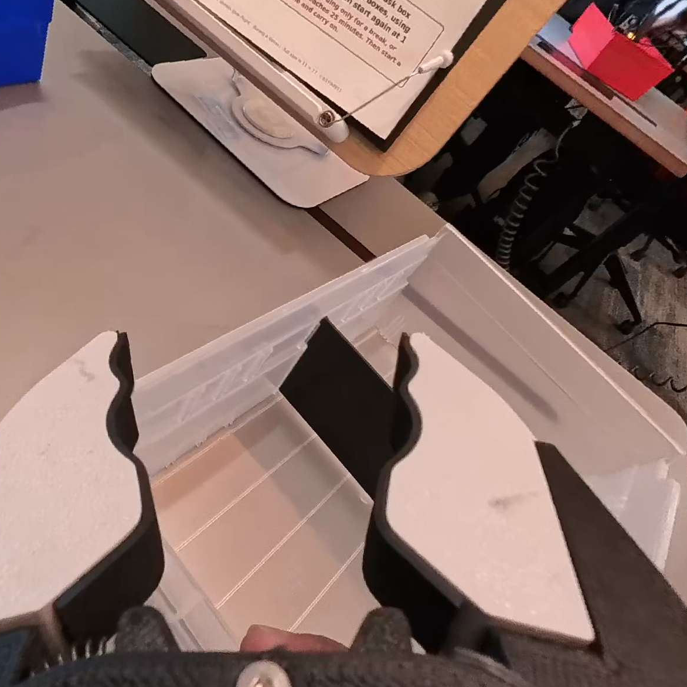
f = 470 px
the point at column 176, row 296 camera depth: 12.8 inches
far object the point at column 0, row 588 vs the point at column 69, row 232: the point at column 69, row 232
the point at column 227, row 250 depth estimate: 15.0 inches
the point at column 289, row 463 z distance from camera: 11.6 inches
sensor-to-point at column 129, row 614 distance: 2.1 inches
